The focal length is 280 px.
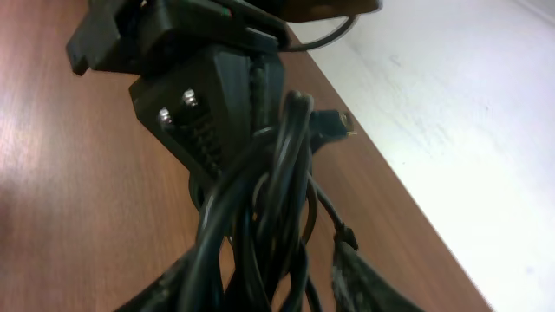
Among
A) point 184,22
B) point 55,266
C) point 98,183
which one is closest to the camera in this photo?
point 184,22

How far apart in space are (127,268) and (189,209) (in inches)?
4.30

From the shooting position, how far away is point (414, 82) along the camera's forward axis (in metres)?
0.597

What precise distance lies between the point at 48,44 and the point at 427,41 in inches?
28.84

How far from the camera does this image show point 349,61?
748mm

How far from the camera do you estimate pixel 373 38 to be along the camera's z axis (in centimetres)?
67.8

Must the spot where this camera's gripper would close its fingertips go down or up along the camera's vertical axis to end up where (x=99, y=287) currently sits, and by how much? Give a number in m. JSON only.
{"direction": "down", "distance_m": 0.116}

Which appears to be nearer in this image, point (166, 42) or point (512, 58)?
point (166, 42)

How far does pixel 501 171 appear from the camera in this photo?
0.476m

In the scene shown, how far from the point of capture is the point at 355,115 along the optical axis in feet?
2.436

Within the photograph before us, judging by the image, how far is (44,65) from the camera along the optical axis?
484 millimetres

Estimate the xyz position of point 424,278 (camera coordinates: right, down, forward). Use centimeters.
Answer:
(26.4, 21.9, 49.4)

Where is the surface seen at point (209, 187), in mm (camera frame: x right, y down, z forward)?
(-33, 17, 141)

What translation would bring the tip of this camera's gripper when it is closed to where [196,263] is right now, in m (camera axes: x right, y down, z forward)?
(-0.021, -0.005, -0.018)

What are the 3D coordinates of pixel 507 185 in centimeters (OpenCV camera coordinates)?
(39.2, 5.3, 47.0)

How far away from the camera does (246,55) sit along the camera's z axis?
0.435 ft

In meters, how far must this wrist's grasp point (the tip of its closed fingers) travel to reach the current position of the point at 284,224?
0.012

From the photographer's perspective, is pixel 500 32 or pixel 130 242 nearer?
pixel 130 242

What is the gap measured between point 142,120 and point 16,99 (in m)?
0.435

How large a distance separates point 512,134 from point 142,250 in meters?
0.591

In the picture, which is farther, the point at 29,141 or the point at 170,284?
the point at 29,141

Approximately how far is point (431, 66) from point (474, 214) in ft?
0.978

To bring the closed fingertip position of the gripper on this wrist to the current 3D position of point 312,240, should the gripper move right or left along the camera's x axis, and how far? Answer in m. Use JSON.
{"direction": "right", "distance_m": 0.061}

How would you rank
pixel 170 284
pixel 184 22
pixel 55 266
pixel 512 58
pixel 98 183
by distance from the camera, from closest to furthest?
pixel 170 284 → pixel 184 22 → pixel 55 266 → pixel 98 183 → pixel 512 58

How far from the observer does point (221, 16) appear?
4.68 inches

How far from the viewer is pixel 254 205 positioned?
98 millimetres

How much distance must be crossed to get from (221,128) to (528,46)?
0.544m
